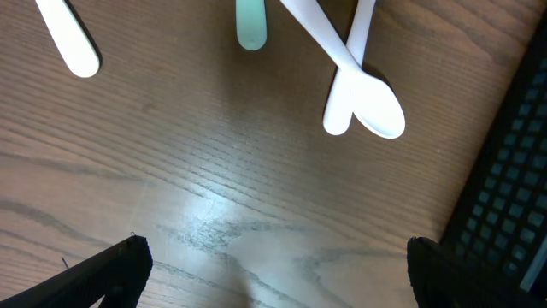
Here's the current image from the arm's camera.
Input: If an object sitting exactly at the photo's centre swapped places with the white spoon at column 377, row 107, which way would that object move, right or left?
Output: right
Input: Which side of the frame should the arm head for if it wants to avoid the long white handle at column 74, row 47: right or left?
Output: right
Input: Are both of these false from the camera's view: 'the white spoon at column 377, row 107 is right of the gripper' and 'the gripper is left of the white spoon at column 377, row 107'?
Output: no
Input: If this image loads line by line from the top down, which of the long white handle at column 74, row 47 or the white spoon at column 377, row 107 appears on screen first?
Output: the long white handle
